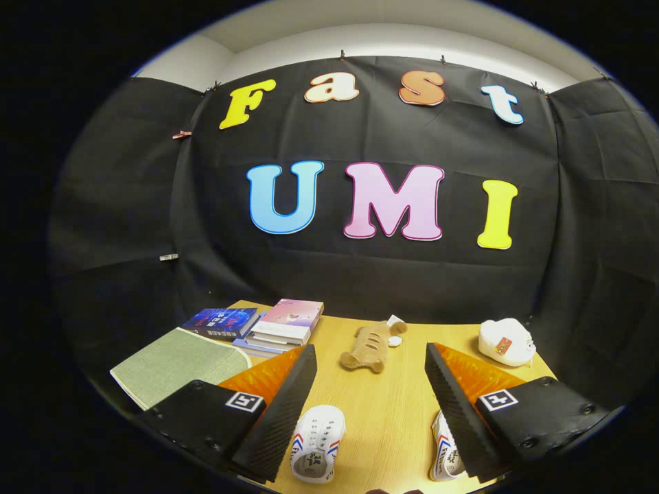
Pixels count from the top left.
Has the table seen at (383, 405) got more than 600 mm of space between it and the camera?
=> no
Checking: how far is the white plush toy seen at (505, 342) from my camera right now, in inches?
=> 14.9 in
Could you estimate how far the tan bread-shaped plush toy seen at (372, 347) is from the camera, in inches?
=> 20.7 in
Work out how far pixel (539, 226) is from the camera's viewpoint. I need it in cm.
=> 64.4 cm
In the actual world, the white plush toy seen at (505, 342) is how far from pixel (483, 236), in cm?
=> 50.1 cm
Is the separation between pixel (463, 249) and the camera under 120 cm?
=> yes
